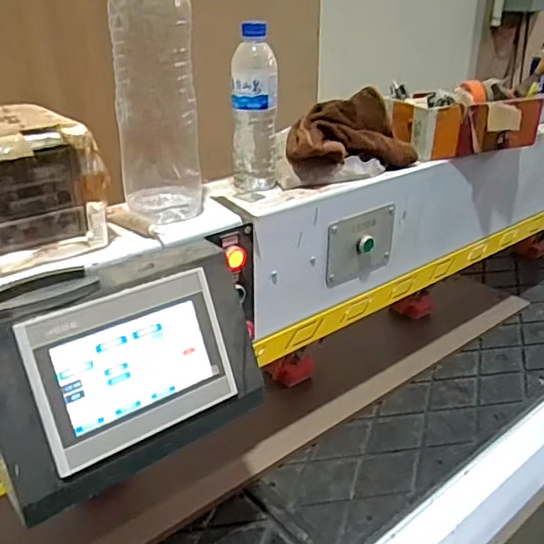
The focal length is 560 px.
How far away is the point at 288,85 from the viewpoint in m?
2.359

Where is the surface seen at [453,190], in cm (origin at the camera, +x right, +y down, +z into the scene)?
(32.3, -14.4, 100.5)

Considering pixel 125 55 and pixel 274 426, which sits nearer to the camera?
pixel 125 55

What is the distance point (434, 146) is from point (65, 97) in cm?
122.8

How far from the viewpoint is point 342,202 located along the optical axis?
2.686ft

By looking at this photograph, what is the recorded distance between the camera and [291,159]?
2.635 feet

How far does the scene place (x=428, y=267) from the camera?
1.046 m

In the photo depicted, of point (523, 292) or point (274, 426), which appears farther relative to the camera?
point (523, 292)

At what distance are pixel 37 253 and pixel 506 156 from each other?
85.6cm

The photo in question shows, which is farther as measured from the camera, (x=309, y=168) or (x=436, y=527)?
(x=436, y=527)

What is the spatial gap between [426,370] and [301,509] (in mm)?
443

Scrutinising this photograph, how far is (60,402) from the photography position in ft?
1.724

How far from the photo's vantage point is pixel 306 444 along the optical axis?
3.301ft

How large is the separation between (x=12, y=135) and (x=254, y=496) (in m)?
0.644

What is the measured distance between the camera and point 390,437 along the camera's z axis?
101.8 centimetres

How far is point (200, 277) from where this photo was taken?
24.23 inches

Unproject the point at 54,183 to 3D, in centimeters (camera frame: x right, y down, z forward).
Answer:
(-23.1, -9.4, 60.1)

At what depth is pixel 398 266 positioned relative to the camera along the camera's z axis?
970mm

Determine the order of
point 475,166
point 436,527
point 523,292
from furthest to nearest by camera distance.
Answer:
point 523,292 → point 475,166 → point 436,527

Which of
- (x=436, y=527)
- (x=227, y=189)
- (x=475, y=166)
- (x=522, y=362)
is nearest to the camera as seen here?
(x=227, y=189)

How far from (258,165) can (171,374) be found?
0.326 m

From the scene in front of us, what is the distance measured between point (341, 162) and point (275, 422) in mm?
539

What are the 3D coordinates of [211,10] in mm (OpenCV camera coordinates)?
(-234, -1015, 2192)
